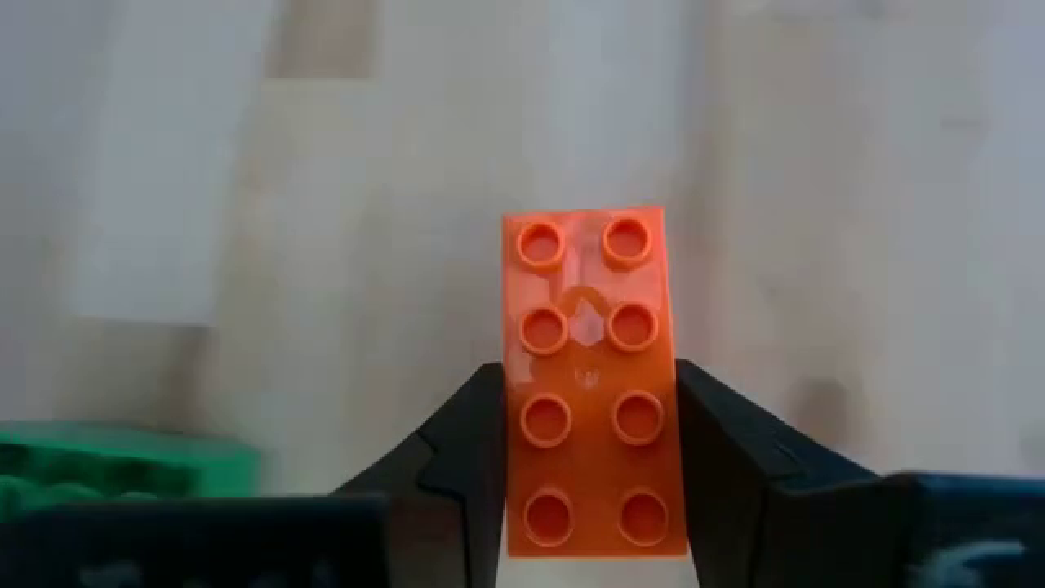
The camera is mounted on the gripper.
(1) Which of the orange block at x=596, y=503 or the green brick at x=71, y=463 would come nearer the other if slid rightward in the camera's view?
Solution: the green brick
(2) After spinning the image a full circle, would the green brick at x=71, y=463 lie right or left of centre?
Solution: left
